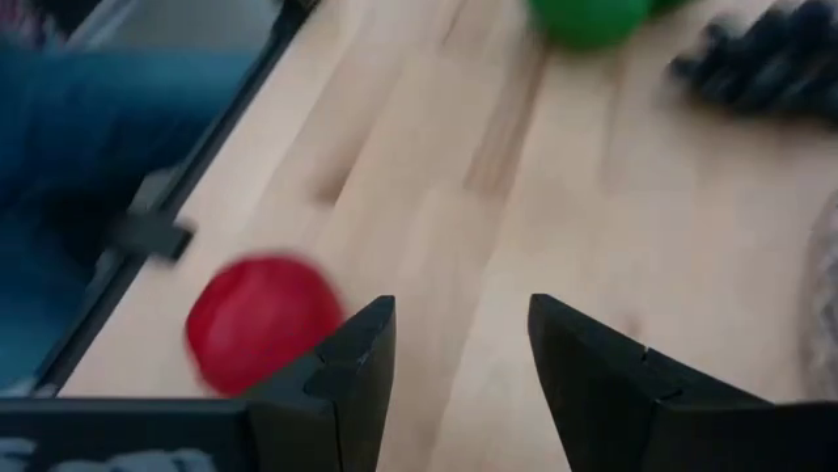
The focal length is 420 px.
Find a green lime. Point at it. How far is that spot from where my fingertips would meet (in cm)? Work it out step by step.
Where the fingertips would meet: at (461, 310), depth ≈ 10.9 cm
Green lime: at (585, 24), depth ≈ 24.5 cm
Forward = object depth − fingertip depth = 24.5 − 10.9 = 13.6 cm
Right of the fingertips ≈ 8.6 cm
Down from the fingertips ≈ -14.4 cm
Distance = √(forward² + right² + down²) = √(13.6² + 8.6² + (-14.4)²) = 21.6 cm
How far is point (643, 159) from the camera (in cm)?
23.7
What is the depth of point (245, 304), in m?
0.159
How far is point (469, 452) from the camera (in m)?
0.179
